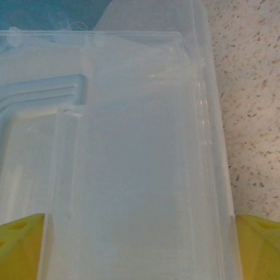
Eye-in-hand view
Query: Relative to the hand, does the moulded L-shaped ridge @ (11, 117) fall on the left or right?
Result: left
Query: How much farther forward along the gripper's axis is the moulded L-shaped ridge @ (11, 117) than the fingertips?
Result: approx. 13.4 cm
